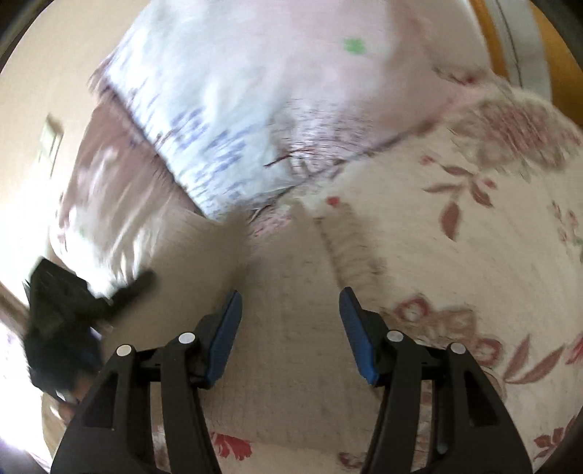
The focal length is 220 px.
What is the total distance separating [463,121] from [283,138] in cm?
23.3

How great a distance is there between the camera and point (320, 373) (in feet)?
0.457

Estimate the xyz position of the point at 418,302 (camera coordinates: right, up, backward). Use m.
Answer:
(0.089, -0.046, -0.135)

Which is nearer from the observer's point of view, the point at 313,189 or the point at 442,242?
the point at 442,242

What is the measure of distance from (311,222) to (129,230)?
307mm

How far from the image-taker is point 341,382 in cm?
12.7

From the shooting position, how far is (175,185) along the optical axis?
0.325m

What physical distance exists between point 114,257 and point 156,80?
12.37 inches

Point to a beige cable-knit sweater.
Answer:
[287, 310]

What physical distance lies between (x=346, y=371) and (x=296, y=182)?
0.777 ft

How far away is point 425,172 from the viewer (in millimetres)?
194

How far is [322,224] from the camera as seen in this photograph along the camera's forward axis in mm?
241

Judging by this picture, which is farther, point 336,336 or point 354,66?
point 354,66

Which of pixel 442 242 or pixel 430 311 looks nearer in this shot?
pixel 430 311

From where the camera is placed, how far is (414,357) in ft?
0.202

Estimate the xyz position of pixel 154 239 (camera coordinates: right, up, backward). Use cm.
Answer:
(-22.6, -0.3, -32.1)

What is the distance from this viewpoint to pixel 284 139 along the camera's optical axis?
0.243 metres

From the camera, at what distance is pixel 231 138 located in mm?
241

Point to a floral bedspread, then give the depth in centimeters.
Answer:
(455,263), 13.1 centimeters
